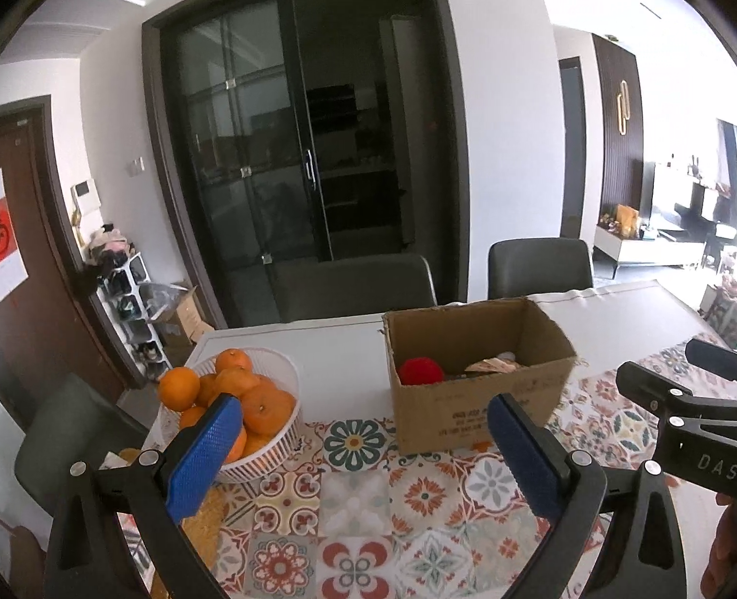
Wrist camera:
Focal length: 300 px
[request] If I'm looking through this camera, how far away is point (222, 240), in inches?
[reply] 60.9 inches.
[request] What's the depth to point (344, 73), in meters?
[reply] 1.238 meters.
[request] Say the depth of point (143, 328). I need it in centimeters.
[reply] 143.4 centimeters.
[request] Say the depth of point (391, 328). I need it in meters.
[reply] 0.432 meters.
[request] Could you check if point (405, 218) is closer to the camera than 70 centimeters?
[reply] No.
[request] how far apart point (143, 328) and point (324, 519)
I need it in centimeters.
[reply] 174.2 centimeters.
